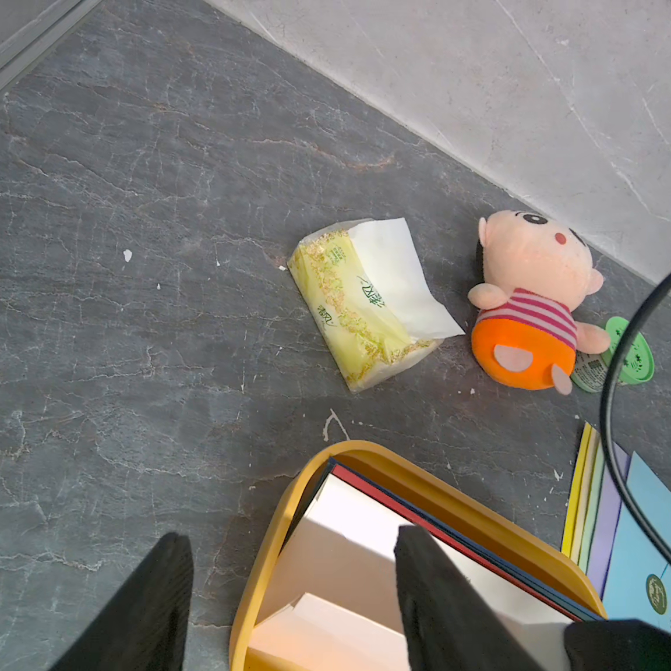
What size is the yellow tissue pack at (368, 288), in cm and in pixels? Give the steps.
Physical span ≈ 13.0 cm
Opposite edges: (336, 224), (409, 367)
Apparent span = √((409 - 336)² + (367 - 224)²) = 161 px
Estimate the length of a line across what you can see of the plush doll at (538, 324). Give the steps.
Physical span ≈ 15.1 cm
Opposite edges: (529, 389), (553, 222)
Apparent span = √((553 - 529)² + (389 - 222)²) = 169 px
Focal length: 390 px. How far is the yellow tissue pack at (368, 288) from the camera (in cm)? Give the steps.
Distance from the camera = focal length × physical span / apparent span = 390 × 13.0 / 161 = 31.5 cm
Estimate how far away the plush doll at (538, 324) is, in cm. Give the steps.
Distance from the camera = focal length × physical span / apparent span = 390 × 15.1 / 169 = 34.8 cm
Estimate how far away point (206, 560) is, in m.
0.26
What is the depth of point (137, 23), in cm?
41.2
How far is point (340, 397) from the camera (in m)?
0.33
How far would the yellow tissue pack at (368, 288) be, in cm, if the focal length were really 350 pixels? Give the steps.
Distance from the camera = focal length × physical span / apparent span = 350 × 13.0 / 161 = 28.3 cm
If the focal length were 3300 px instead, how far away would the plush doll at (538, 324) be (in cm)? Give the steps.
Distance from the camera = focal length × physical span / apparent span = 3300 × 15.1 / 169 = 294.9 cm
